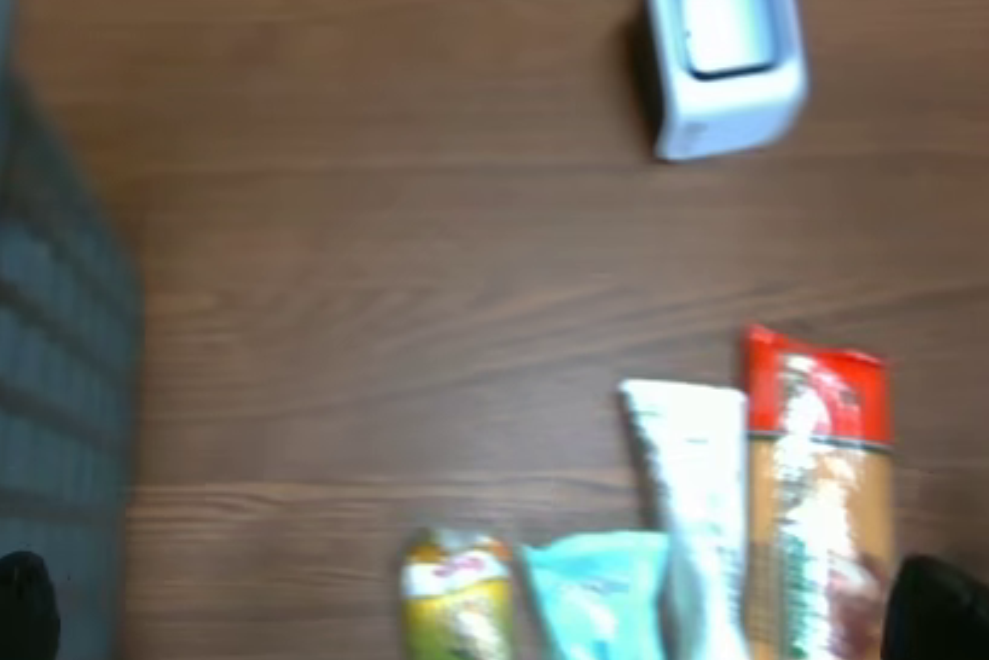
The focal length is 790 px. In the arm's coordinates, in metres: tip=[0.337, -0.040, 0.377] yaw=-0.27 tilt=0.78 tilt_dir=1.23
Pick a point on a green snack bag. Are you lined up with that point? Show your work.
Green snack bag: at (458, 586)
Going straight down, the gripper lands at: (408, 582)
Offset right in the picture ≈ 0.026 m
Offset up in the picture ≈ -0.002 m
Picture right, in the arm's axes = (cos(yaw), sin(yaw)) = (cos(-0.27), sin(-0.27)) = (0.964, -0.267)
Picture up, in the arm's axes = (-sin(yaw), cos(yaw)) = (0.267, 0.964)
Move = offset right * picture right + offset up * picture up = 0.026 * (0.964, -0.267) + (-0.002) * (0.267, 0.964) = (0.025, -0.009) m
Goal = tip + move = (0.337, -0.040) + (0.025, -0.009) = (0.362, -0.049) m
Distance to move = sqrt(0.025^2 + (-0.009)^2) = 0.027 m
Lined up (within 0.02 m)? 0.027 >= 0.02, so no
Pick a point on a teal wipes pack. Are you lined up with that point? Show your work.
Teal wipes pack: at (596, 574)
Going straight down, the gripper lands at: (408, 582)
Offset right in the picture ≈ 0.105 m
Offset up in the picture ≈ 0.005 m
Picture right, in the arm's axes = (cos(yaw), sin(yaw)) = (cos(-0.27), sin(-0.27)) = (0.964, -0.267)
Picture up, in the arm's axes = (-sin(yaw), cos(yaw)) = (0.267, 0.964)
Move = offset right * picture right + offset up * picture up = 0.105 * (0.964, -0.267) + 0.005 * (0.267, 0.964) = (0.103, -0.023) m
Goal = tip + move = (0.337, -0.040) + (0.103, -0.023) = (0.440, -0.063) m
Distance to move = sqrt(0.103^2 + (-0.023)^2) = 0.106 m
Lined up (within 0.02 m)? 0.106 >= 0.02, so no
